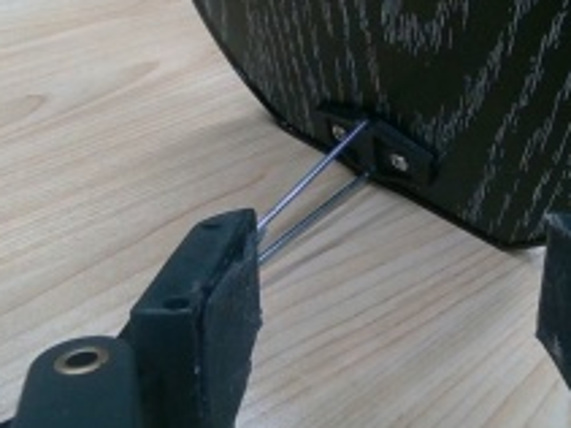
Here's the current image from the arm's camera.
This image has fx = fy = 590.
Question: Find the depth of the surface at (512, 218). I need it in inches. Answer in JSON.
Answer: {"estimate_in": 6.8}

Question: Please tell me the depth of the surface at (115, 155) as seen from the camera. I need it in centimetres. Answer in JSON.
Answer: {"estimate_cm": 22.5}

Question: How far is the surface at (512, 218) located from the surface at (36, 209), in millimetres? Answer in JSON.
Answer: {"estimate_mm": 155}

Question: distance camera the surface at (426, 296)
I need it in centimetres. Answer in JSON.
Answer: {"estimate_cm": 17.5}

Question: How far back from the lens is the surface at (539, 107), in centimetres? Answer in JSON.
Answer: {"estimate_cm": 14.0}

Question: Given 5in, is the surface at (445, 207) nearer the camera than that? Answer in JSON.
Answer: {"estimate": false}

